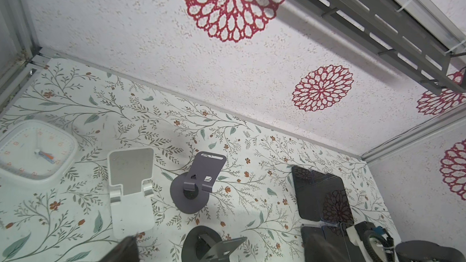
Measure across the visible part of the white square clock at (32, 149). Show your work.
Physical size ≈ 9.2 cm
Endpoints: (19, 181), (45, 122)
Size in the image = sqrt((45 - 19)^2 + (181 - 122)^2) = 64 px
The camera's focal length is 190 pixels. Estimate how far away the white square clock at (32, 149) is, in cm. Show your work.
Distance from the camera = focal length * physical size / size in the image = 190 * 9.2 / 64 = 27.3 cm
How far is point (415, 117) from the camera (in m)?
0.672
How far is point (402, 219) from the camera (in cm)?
70.6
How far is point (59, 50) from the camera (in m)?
0.452
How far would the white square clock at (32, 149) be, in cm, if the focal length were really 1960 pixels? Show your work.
Distance from the camera = focal length * physical size / size in the image = 1960 * 9.2 / 64 = 281.8 cm
